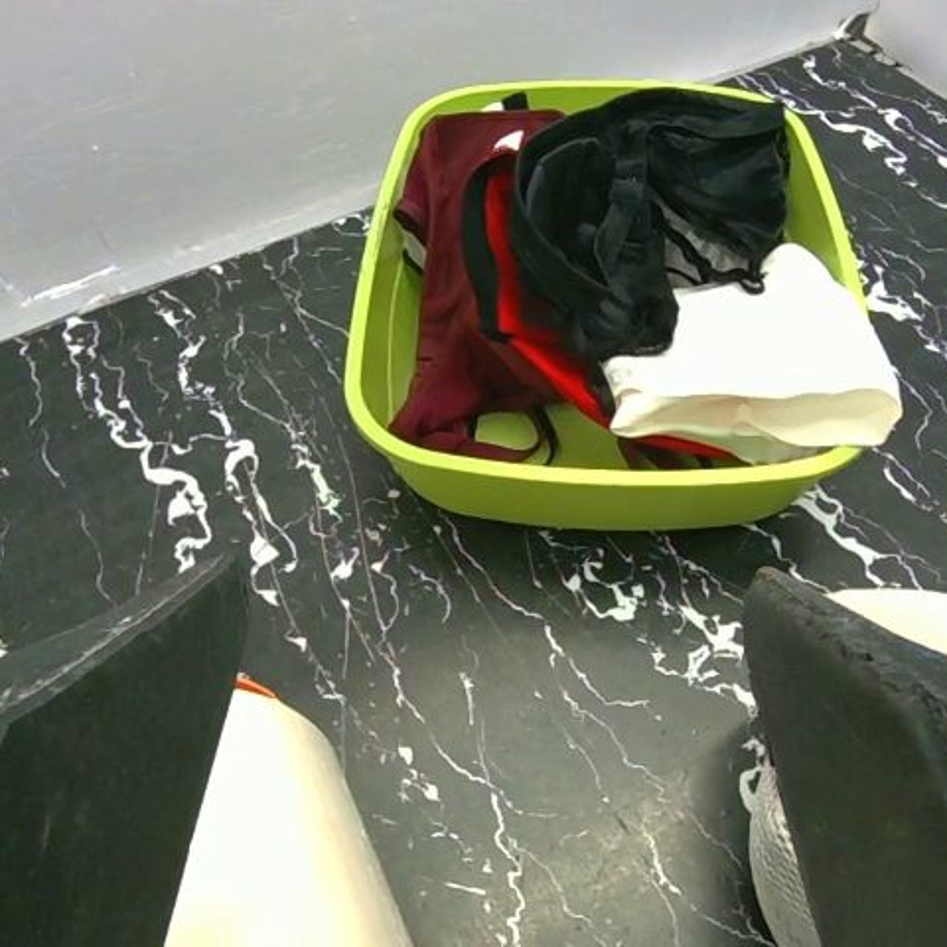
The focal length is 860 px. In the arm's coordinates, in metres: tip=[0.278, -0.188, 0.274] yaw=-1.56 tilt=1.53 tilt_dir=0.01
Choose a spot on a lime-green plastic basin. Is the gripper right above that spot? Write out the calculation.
Lime-green plastic basin: pixel (577, 492)
Where the gripper would land: (501, 909)
Offset right in the image ≈ 0.036 m
Offset up in the image ≈ 0.169 m
Image right, in the arm's axes = (cos(yaw), sin(yaw)) = (cos(-1.56), sin(-1.56)) = (0.011, -1.000)
Image up, in the arm's axes = (-sin(yaw), cos(yaw)) = (1.000, 0.011)
Move = offset right * image right + offset up * image up = 0.036 * (0.011, -1.000) + 0.169 * (1.000, 0.011) = (0.169, -0.034) m
New position = tip + move = (0.278, -0.188) + (0.169, -0.034) = (0.447, -0.222) m
Distance to move = sqrt(0.169^2 + (-0.034)^2) = 0.172 m
Lined up (within 0.02 m)? 0.172 >= 0.02, so no
